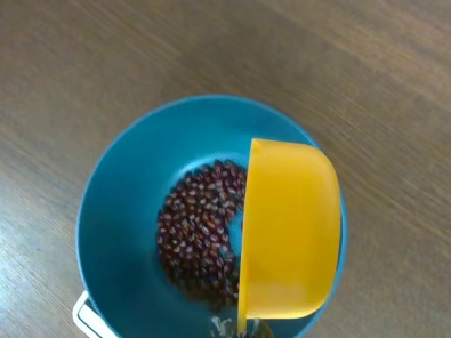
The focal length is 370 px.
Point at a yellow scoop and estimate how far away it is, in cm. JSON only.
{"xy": [286, 227], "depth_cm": 9.4}
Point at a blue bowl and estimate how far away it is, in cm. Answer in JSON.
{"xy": [115, 192], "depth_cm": 25.9}
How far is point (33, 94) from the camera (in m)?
0.375
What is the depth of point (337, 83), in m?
0.333
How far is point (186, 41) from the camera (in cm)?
36.0
